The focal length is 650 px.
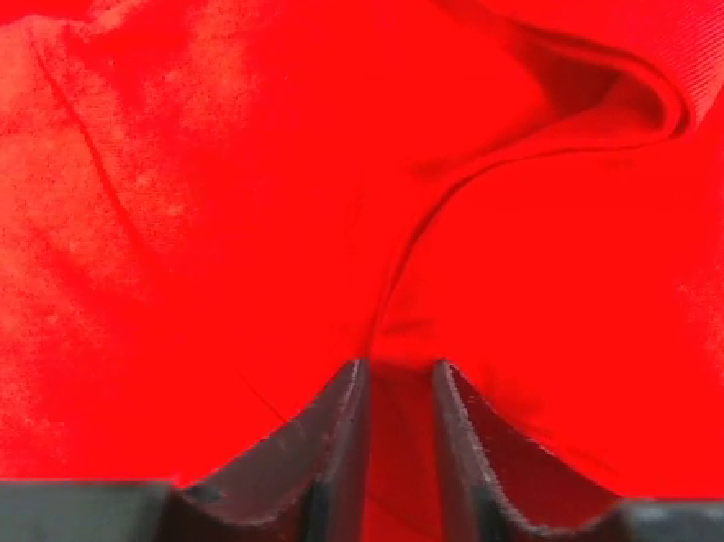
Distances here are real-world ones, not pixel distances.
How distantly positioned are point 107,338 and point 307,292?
5.2cm

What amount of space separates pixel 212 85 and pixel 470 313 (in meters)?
0.080

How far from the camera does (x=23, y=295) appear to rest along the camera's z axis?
0.531 ft

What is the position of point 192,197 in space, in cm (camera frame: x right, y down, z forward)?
(-4.0, -1.7, 15.5)

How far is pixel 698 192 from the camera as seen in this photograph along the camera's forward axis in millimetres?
131

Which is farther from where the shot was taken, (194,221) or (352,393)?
(194,221)

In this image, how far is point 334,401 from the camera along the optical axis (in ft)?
0.381

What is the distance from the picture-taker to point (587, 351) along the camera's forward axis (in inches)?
5.29

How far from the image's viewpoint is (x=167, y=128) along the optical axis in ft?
0.508

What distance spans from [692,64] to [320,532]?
9.9cm

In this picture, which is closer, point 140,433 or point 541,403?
point 541,403

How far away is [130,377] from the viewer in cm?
16.0

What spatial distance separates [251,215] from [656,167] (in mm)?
90

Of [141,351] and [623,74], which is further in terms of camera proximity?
[141,351]

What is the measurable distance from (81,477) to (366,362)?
0.260 feet

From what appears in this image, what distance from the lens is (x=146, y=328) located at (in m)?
0.160

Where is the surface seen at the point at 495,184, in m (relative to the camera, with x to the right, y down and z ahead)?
(0.029, -0.019, 0.139)

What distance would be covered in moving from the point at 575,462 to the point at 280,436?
0.072 metres

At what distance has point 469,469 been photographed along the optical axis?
3.47 inches

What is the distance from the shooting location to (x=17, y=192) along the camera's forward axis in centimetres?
16.0

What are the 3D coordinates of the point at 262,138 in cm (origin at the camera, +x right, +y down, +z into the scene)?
(-2.3, -3.1, 15.4)
